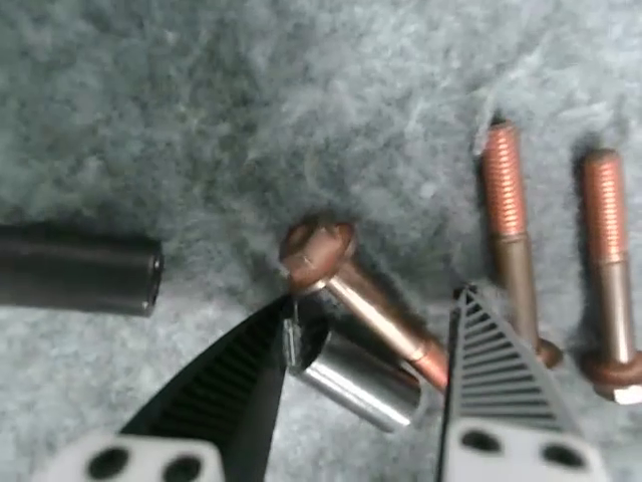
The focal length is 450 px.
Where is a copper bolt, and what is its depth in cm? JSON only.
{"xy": [318, 250], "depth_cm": 11.4}
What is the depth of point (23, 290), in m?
0.100
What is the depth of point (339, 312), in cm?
12.8
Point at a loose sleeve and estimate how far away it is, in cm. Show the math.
Location: (79, 268)
Endpoints: (76, 310), (83, 228)
Span in pixels = √((83 - 76)² + (310 - 228)²) = 82 px
Actual span ≈ 2.0 cm
Depth = focal length × actual span / span in pixels = 450 × 2.0 / 82 = 11.0 cm
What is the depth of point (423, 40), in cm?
11.0
